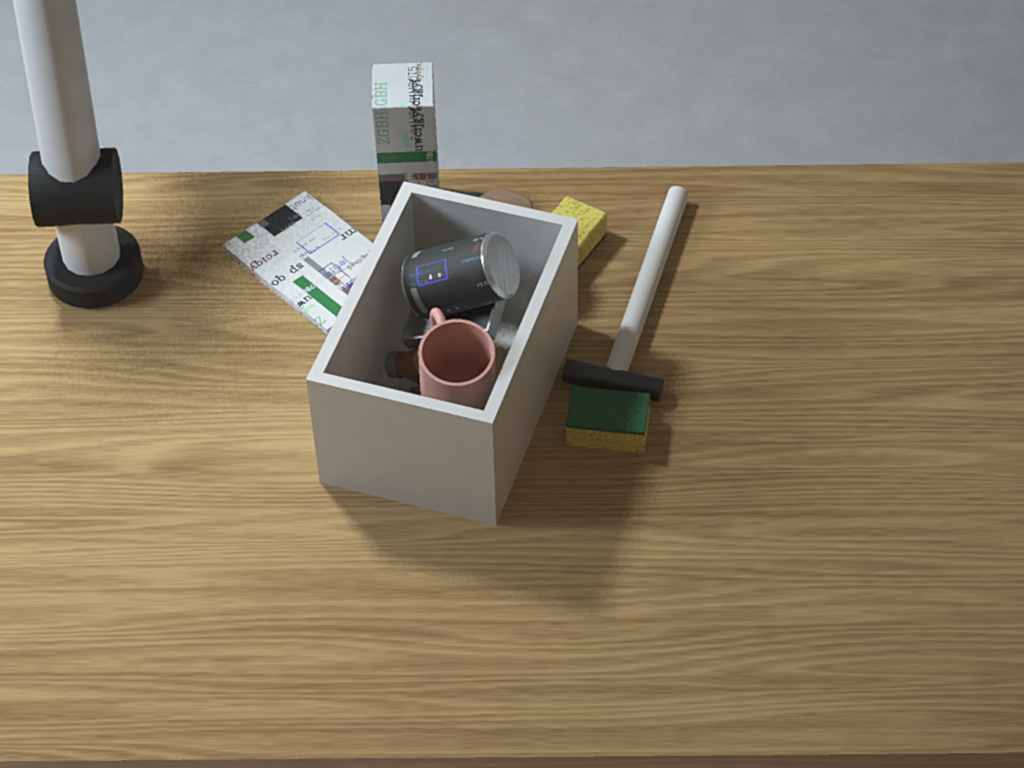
range to the mug seen at (457, 362) - 2.4 m.
